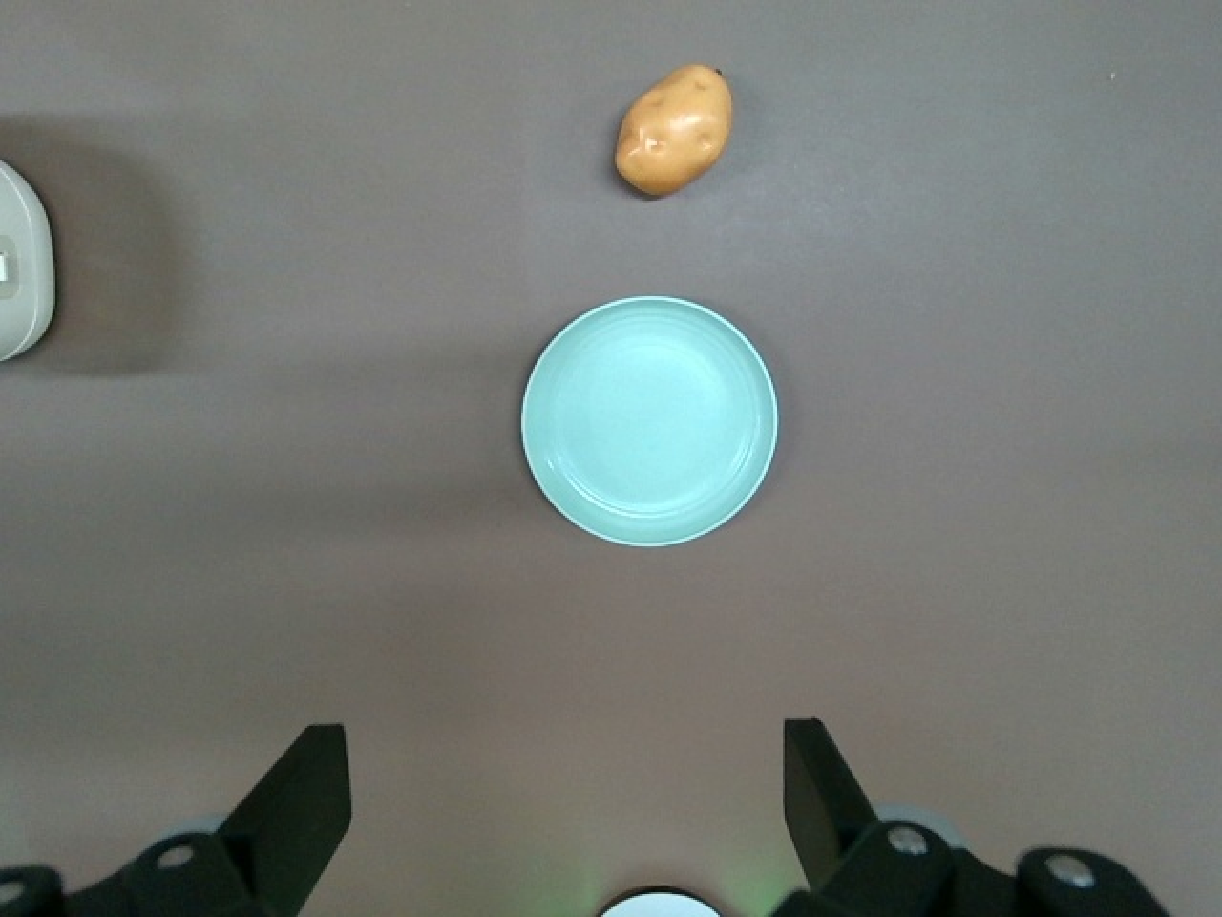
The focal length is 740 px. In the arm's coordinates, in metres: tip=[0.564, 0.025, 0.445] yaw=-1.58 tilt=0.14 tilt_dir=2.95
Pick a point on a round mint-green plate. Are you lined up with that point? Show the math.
Round mint-green plate: at (652, 400)
Spot straight below the gripper: (622, 382)
Offset right in the image ~ 0.023 m
Offset up in the image ~ -0.015 m
Image right, in the arm's axes = (cos(yaw), sin(yaw)) = (cos(-1.58), sin(-1.58)) = (-0.009, -1.000)
Image up, in the arm's axes = (-sin(yaw), cos(yaw)) = (1.000, -0.009)
Move = offset right * image right + offset up * image up = 0.023 * (-0.009, -1.000) + (-0.015) * (1.000, -0.009) = (-0.015, -0.023) m
Goal = tip + move = (0.564, 0.025) + (-0.015, -0.023) = (0.549, 0.002) m
Distance to move = sqrt((-0.015)**2 + (-0.023)**2) = 0.027 m
Lined up (within 0.02 m)? 0.027 >= 0.02, so no
